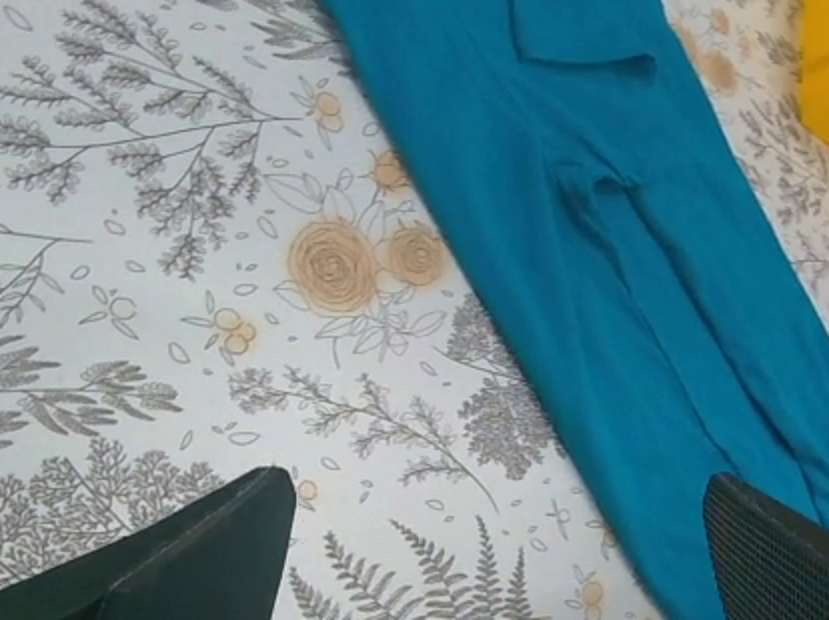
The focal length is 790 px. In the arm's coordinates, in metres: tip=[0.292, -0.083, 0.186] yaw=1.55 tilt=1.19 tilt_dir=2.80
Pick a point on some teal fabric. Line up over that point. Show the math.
Teal fabric: at (535, 89)
Going straight down, the gripper lands at: (207, 516)
Gap right in the picture: about 0.139 m
Gap up in the picture: about 0.215 m
Picture right, in the arm's axes = (cos(yaw), sin(yaw)) = (cos(1.55), sin(1.55)) = (0.021, 1.000)
Picture up, in the arm's axes = (-sin(yaw), cos(yaw)) = (-1.000, 0.021)
Move = gap right * picture right + gap up * picture up = 0.139 * (0.021, 1.000) + 0.215 * (-1.000, 0.021) = (-0.212, 0.144) m
Target = tip + move = (0.292, -0.083) + (-0.212, 0.144) = (0.080, 0.061) m
Length of the move = sqrt((-0.212)^2 + 0.144^2) = 0.256 m
Already lined up (within 0.02 m)? 0.256 >= 0.02, so no
